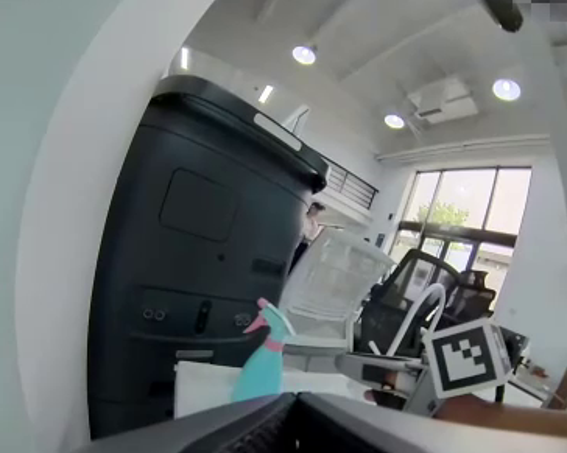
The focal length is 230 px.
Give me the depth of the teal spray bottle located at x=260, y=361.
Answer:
343 millimeters.
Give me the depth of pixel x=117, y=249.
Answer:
418 millimeters.
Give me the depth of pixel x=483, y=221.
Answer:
4102 millimeters.
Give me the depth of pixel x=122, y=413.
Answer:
400 millimeters.
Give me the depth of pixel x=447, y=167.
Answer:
5228 millimeters.
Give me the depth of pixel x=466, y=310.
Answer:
1477 millimeters.
